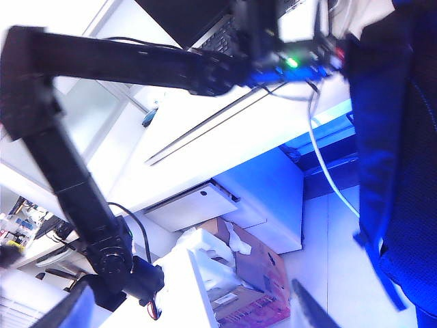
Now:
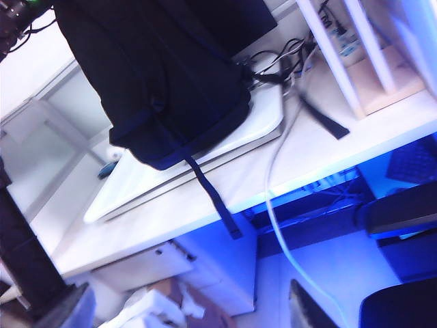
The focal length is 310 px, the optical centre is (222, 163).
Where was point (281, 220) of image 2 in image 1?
[328, 161]
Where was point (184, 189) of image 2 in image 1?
[225, 127]
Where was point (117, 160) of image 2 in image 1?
[157, 107]
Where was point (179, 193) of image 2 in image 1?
[220, 131]
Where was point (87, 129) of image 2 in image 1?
hidden
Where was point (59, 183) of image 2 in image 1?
[107, 132]
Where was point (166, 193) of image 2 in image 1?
[207, 133]
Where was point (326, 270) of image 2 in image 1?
hidden
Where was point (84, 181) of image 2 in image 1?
[129, 129]
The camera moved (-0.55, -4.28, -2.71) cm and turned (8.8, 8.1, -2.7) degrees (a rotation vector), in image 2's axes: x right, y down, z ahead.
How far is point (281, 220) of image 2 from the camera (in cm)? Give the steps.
In image 1: (328, 161)
Lens distortion: small
With the camera's turn undone = (328, 161) rotated by (-8.8, -8.1, 2.7) degrees = (281, 212)
Parallax in y = 212 - 220 = -8 px, too small to triangulate
Estimated depth ≈ 160.1 cm
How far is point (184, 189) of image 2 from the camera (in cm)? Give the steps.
In image 1: (225, 127)
Lens distortion: small
With the camera's turn undone = (225, 127) rotated by (-8.8, -8.1, 2.7) degrees = (182, 174)
Parallax in y = 174 - 189 = -15 px
Pixels from centre = 174 - 163 = 11 px
Depth = (focal length * move down - pixels from centre * move ahead) / parallax = (310 * (-4.28) - 11 * (-2.71)) / (-15) = (-1326.8 - (-29.81)) / (-15) = -1296.99 / (-15) = 86.5 cm
